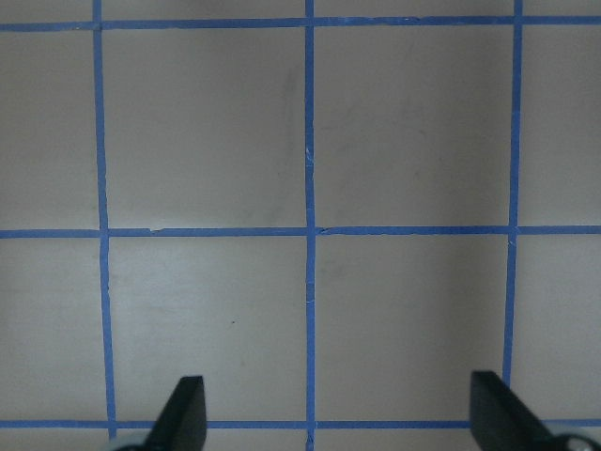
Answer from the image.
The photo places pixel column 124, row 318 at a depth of 52.6 centimetres.
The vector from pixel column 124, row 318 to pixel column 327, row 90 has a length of 36.1 centimetres.
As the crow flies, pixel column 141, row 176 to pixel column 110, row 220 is 6.5 centimetres.
